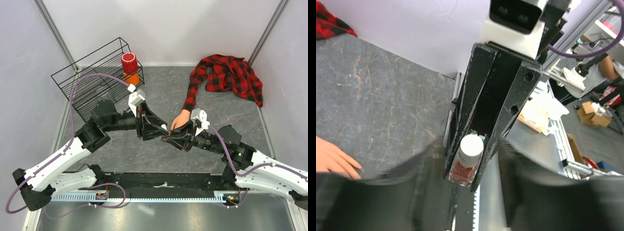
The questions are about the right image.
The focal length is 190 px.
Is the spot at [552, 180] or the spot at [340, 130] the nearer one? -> the spot at [552, 180]
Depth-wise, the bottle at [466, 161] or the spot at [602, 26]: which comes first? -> the bottle at [466, 161]
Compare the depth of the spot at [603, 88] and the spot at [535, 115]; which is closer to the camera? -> the spot at [535, 115]
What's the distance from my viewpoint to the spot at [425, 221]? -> 90 mm
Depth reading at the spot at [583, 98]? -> 3388 mm
